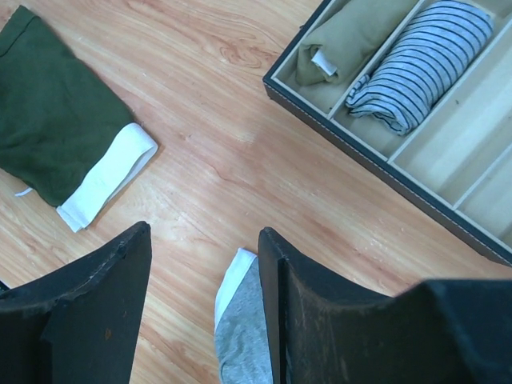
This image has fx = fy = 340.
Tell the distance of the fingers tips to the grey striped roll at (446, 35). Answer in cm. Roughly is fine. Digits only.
24
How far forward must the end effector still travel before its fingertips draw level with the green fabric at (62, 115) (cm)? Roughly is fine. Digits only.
22
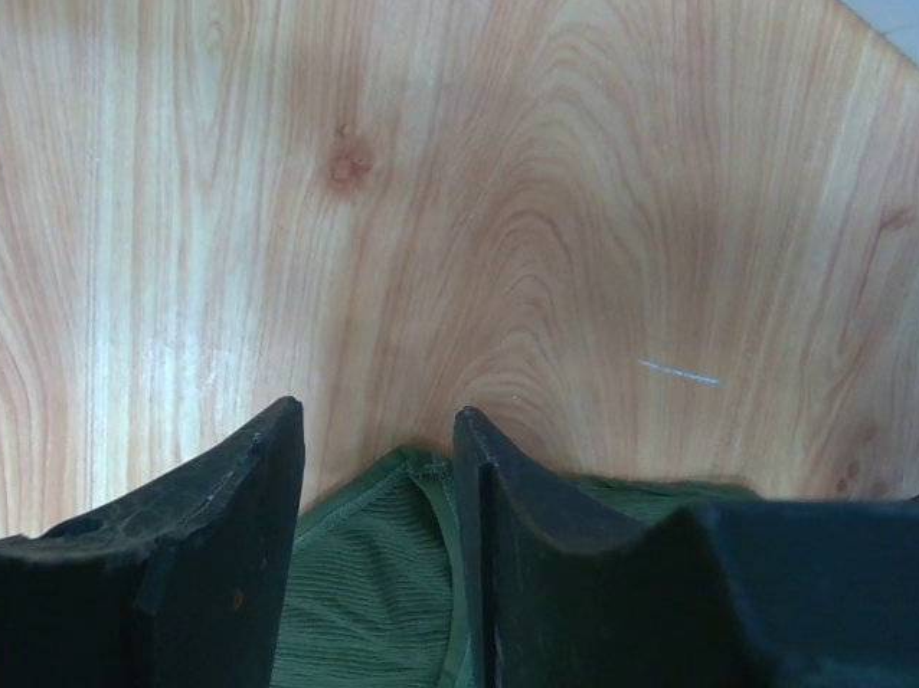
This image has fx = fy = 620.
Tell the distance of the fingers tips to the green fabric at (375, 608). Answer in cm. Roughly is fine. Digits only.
7
